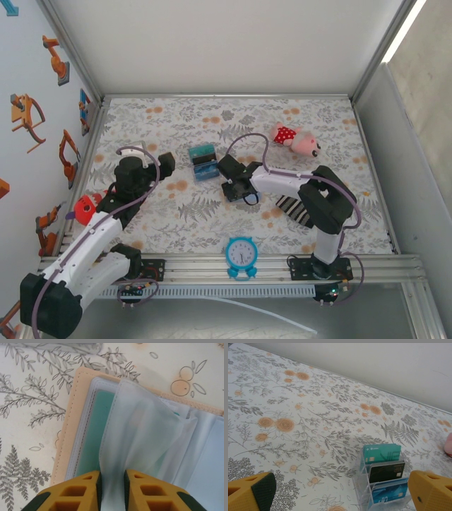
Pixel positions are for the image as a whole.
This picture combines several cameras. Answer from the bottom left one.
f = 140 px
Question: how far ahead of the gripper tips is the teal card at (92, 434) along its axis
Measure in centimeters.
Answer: 1.9 cm

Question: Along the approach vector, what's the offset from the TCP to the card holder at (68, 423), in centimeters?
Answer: 2.4 cm

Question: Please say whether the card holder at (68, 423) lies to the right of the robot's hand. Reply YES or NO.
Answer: NO

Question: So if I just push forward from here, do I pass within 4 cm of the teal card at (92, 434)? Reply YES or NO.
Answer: YES

